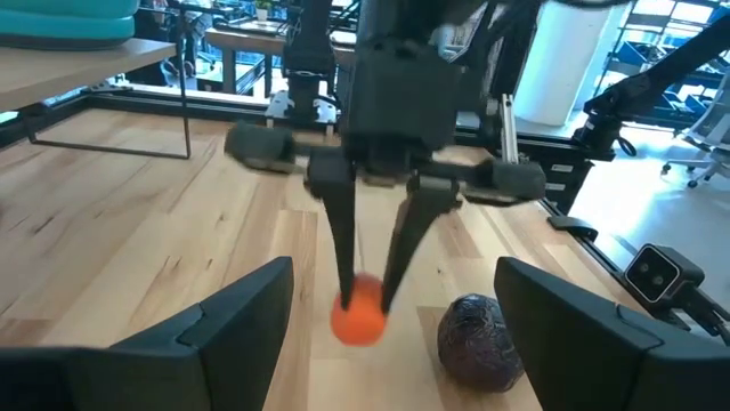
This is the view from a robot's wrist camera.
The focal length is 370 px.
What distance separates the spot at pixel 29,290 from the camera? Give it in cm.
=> 27.7 centimeters
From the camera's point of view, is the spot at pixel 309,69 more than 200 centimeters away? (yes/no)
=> no
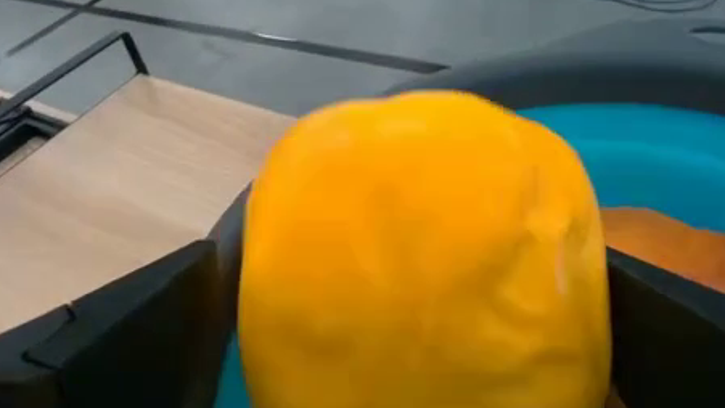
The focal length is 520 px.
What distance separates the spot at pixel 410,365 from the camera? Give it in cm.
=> 8.1 centimeters
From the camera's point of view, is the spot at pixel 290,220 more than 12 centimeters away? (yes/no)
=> no
